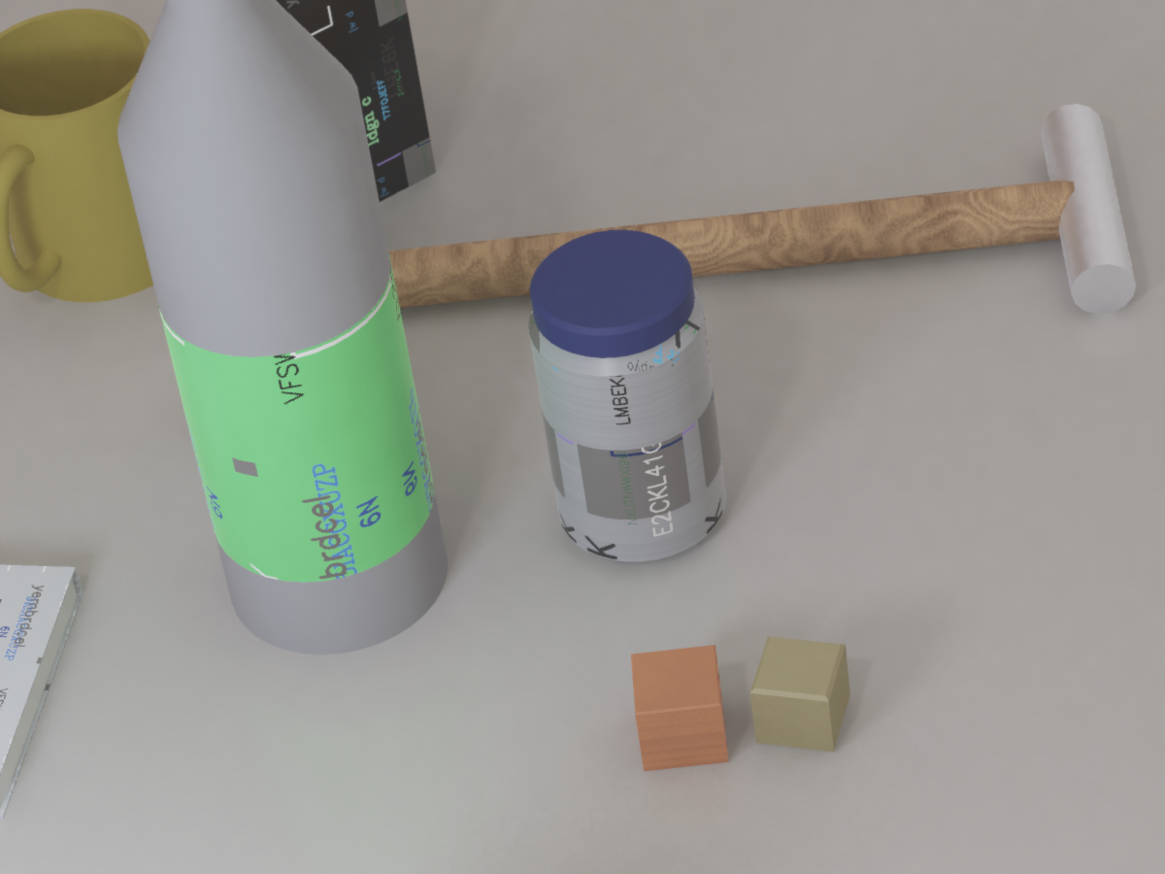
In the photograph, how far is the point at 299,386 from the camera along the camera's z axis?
1400mm

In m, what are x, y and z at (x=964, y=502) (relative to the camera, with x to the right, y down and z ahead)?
(0.152, 0.026, 1.515)

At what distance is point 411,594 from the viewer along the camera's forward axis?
1490 mm

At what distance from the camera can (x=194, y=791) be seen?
1.45 metres

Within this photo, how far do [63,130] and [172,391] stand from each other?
0.12 metres

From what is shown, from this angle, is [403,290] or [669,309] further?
[403,290]

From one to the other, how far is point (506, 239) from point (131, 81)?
0.17 metres

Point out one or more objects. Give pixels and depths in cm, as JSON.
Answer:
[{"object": "hammer", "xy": [848, 231], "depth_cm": 161.6}, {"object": "block", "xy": [800, 693], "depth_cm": 140.6}]

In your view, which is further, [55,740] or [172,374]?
[172,374]

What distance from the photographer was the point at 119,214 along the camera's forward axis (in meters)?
1.65

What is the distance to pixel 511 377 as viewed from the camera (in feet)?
5.26

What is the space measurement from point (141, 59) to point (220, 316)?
0.31 metres

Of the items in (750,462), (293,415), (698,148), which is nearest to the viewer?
(293,415)

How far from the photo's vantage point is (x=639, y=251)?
4.788 ft

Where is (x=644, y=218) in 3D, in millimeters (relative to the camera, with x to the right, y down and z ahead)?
(27, -96, 1672)

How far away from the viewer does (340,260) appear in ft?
4.51

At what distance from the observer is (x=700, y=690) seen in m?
1.41

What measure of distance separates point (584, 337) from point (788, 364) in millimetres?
180
